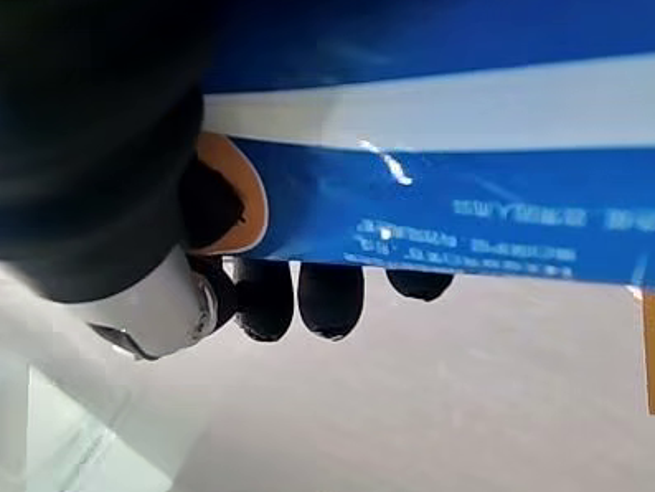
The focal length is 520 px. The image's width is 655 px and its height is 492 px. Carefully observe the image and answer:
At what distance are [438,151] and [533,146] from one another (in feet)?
0.037

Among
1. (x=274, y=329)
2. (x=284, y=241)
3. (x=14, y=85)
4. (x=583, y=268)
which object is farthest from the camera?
(x=274, y=329)

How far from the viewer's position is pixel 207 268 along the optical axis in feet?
0.371

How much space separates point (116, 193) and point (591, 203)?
0.187 ft

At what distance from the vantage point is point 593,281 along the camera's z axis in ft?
0.238

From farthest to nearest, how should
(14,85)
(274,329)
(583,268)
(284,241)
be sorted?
(274,329) → (284,241) → (583,268) → (14,85)

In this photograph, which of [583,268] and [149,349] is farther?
[149,349]

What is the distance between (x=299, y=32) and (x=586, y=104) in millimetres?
35

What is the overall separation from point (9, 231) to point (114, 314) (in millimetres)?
29

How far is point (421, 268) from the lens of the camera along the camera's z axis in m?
0.082

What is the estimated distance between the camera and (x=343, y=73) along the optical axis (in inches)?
2.68

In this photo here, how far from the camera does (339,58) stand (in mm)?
68

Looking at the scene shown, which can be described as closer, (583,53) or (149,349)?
(583,53)

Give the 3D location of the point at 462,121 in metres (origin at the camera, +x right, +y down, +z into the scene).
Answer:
(0.016, -0.015, 0.065)

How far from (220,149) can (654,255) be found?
0.061 metres

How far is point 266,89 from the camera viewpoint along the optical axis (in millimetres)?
74

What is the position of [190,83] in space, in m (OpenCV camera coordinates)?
(-0.018, -0.021, 0.068)

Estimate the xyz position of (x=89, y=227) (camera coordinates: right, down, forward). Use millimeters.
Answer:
(-30, -2, 64)

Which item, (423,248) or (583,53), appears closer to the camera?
(583,53)

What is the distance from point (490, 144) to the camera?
0.213ft

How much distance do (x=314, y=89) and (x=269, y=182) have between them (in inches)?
0.73

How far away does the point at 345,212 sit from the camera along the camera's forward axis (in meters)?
0.082

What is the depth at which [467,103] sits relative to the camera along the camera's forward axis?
0.063 metres
